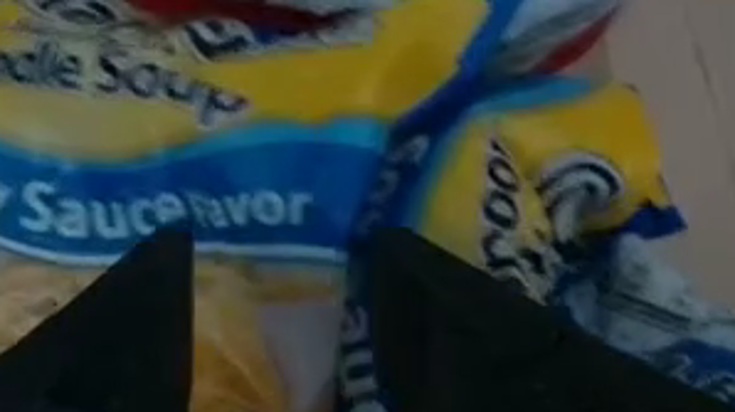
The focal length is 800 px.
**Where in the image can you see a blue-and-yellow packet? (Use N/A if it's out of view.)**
<141, 178>

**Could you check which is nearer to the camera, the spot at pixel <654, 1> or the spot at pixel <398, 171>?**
the spot at pixel <398, 171>

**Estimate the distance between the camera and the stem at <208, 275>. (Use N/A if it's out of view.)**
N/A

